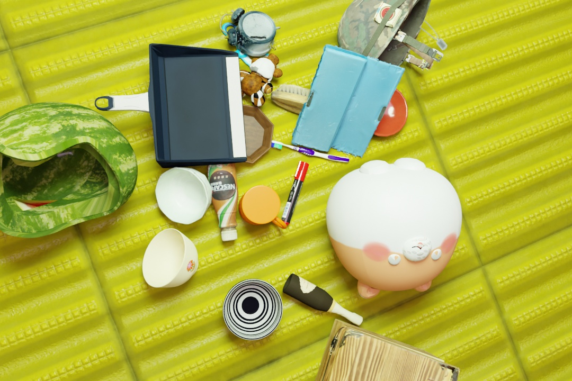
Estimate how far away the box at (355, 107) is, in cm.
101.7
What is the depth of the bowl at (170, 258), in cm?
97.4
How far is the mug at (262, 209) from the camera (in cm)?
100.8
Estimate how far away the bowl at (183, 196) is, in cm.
99.1
